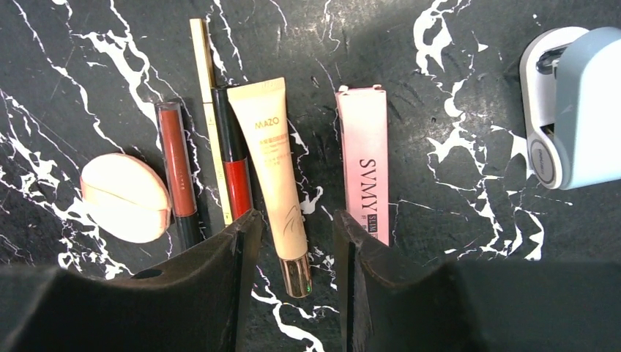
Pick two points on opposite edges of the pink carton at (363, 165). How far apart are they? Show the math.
True size ≈ 2.1 cm
Edges: (343, 166), (387, 164)
Apparent size = sqrt((387 - 343)^2 + (166 - 164)^2) = 44 px
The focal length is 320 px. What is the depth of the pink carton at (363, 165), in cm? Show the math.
Distance = focal length * true size / apparent size = 320 * 2.1 / 44 = 15.3 cm
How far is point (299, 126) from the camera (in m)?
0.17
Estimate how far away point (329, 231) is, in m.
0.19
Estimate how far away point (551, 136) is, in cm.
13.5
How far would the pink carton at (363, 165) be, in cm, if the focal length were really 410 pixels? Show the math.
Distance = focal length * true size / apparent size = 410 * 2.1 / 44 = 19.6 cm
